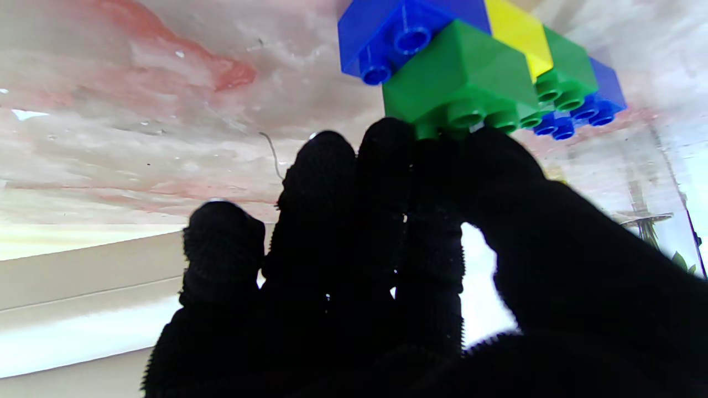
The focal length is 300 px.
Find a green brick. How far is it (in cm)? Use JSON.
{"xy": [463, 84], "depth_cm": 8.2}
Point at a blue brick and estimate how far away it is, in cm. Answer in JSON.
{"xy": [389, 28], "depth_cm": 8.3}
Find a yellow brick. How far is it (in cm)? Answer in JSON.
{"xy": [517, 28], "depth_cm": 9.6}
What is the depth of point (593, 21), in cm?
10.7
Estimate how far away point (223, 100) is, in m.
0.140
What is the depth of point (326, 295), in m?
0.100
